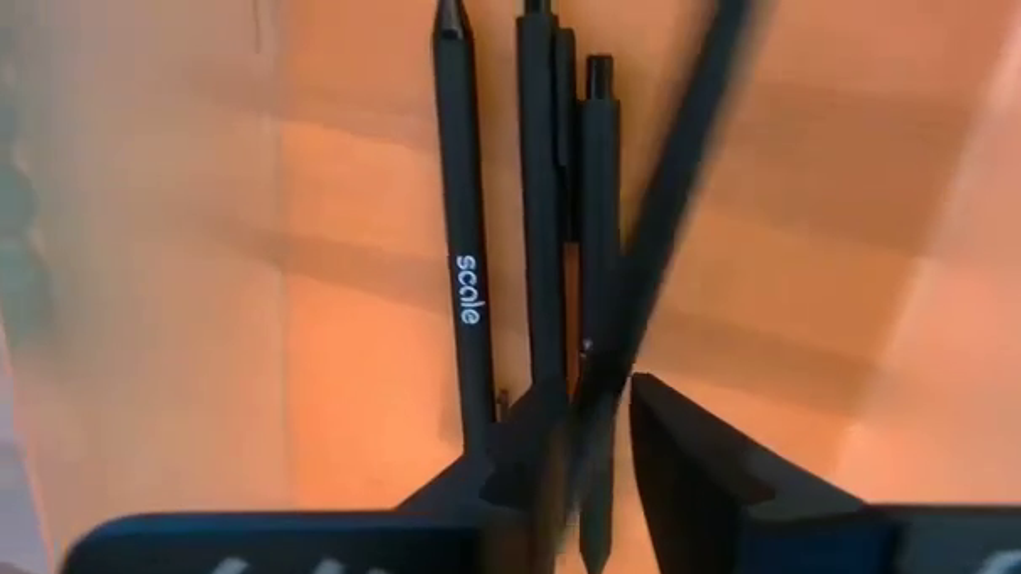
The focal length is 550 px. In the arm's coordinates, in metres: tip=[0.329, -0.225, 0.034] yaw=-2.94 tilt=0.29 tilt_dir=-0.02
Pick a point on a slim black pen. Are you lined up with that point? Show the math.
Slim black pen: at (455, 56)
Where the gripper would land: (623, 349)
Gap right in the picture ≈ -0.042 m
Gap up in the picture ≈ 0.068 m
Picture right, in the arm's axes = (cos(yaw), sin(yaw)) = (cos(-2.94), sin(-2.94)) = (-0.980, -0.200)
Picture up, in the arm's axes = (-sin(yaw), cos(yaw)) = (0.200, -0.980)
Move = gap right × picture right + gap up × picture up = -0.042 × (-0.980, -0.200) + 0.068 × (0.200, -0.980) = (0.055, -0.058) m
Goal = tip + move = (0.329, -0.225) + (0.055, -0.058) = (0.384, -0.283) m
Distance to move = √(0.055² + (-0.058)²) = 0.080 m
Lined up (within 0.02 m)? 0.080 ≥ 0.02, so no
